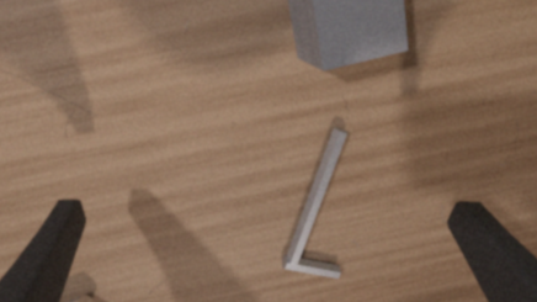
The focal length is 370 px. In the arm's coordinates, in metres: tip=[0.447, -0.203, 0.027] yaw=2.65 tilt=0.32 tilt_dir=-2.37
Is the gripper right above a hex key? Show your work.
Hex key: pixel (312, 211)
Going straight down, the gripper lands at: (249, 167)
Error right in the picture ≈ 0.023 m
Error up in the picture ≈ -0.016 m
Picture right, in the arm's axes = (cos(yaw), sin(yaw)) = (cos(2.65), sin(2.65)) = (-0.882, 0.472)
Picture up, in the arm's axes = (-sin(yaw), cos(yaw)) = (-0.472, -0.882)
Move = error right × picture right + error up × picture up = 0.023 × (-0.882, 0.472) + (-0.016) × (-0.472, -0.882) = (-0.013, 0.025) m
New position = tip + move = (0.447, -0.203) + (-0.013, 0.025) = (0.434, -0.178) m
Length of the move = √((-0.013)² + 0.025²) = 0.028 m
Lined up (within 0.02 m)? 0.028 ≥ 0.02, so no
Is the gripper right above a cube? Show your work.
Cube: pixel (349, 15)
Going straight down, the gripper lands at: (249, 167)
Error right in the picture ≈ 0.022 m
Error up in the picture ≈ 0.055 m
Picture right, in the arm's axes = (cos(yaw), sin(yaw)) = (cos(2.65), sin(2.65)) = (-0.882, 0.472)
Picture up, in the arm's axes = (-sin(yaw), cos(yaw)) = (-0.472, -0.882)
Move = error right × picture right + error up × picture up = 0.022 × (-0.882, 0.472) + 0.055 × (-0.472, -0.882) = (-0.045, -0.038) m
New position = tip + move = (0.447, -0.203) + (-0.045, -0.038) = (0.402, -0.241) m
Length of the move = √((-0.045)² + (-0.038)²) = 0.059 m
Lined up (within 0.02 m)? 0.059 ≥ 0.02, so no
